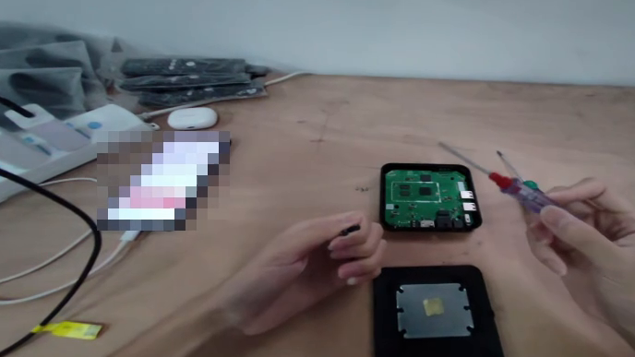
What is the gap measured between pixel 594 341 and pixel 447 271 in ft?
0.464

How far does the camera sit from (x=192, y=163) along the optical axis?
420 millimetres

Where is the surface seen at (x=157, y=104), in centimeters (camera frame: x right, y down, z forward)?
(-21.7, -14.0, 47.8)

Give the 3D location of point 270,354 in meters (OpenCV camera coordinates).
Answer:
(-0.034, 0.189, 0.260)

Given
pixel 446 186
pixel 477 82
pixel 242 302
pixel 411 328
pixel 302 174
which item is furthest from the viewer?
pixel 477 82

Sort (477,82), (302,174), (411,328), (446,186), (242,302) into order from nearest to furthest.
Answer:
(242,302), (411,328), (446,186), (302,174), (477,82)

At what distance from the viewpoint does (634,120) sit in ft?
1.184

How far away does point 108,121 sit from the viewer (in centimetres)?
44.9

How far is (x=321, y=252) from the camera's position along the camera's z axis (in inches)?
9.69

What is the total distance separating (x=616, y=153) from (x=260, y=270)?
0.496 meters

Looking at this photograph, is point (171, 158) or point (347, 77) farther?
point (347, 77)

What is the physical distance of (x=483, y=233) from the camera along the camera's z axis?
0.289m

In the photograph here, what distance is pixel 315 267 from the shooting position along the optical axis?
245 millimetres

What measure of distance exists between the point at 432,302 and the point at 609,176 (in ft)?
1.083

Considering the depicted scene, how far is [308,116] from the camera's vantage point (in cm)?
44.8

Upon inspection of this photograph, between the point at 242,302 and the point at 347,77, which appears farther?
the point at 347,77

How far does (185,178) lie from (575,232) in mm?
414

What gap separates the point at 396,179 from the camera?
0.344 m

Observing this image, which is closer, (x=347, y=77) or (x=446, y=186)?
(x=446, y=186)

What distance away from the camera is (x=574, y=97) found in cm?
41.1

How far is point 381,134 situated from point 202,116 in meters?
0.250

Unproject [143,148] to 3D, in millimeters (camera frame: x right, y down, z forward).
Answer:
(-189, -46, 388)

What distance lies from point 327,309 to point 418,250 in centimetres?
11.1
